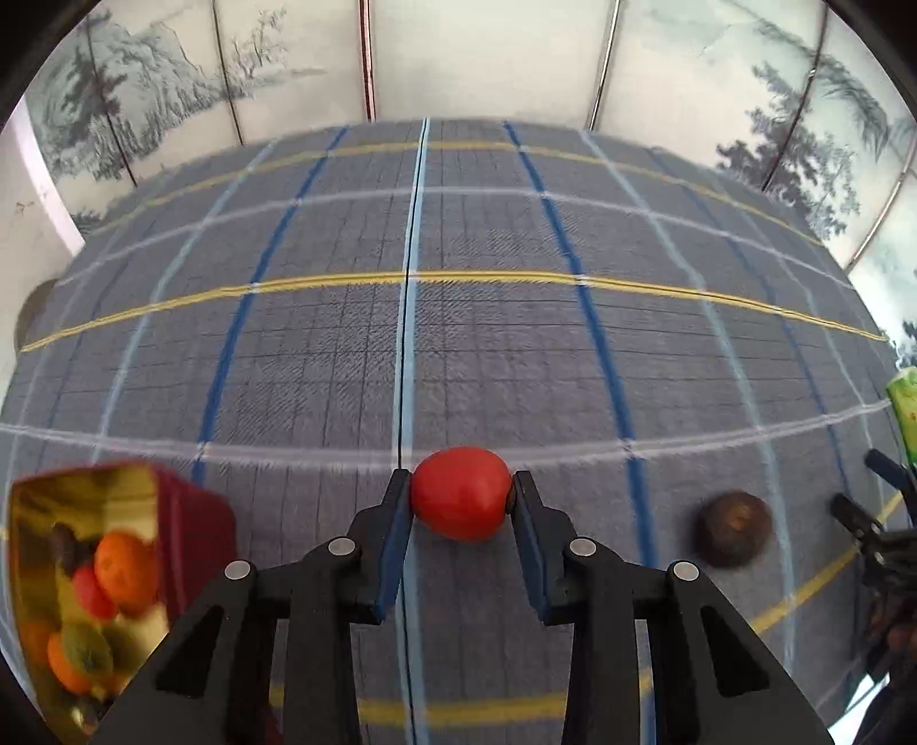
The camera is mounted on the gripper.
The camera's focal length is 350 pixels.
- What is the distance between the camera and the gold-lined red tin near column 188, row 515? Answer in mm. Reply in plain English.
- The gold-lined red tin near column 188, row 515 lies at roughly 94 mm from the camera.
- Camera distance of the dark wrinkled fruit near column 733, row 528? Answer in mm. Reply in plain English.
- The dark wrinkled fruit near column 733, row 528 is at a depth of 108 mm.
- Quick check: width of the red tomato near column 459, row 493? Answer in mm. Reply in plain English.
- Edge to edge, the red tomato near column 459, row 493 spans 29 mm.
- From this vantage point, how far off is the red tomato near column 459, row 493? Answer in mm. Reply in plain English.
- The red tomato near column 459, row 493 is at a depth of 96 mm.
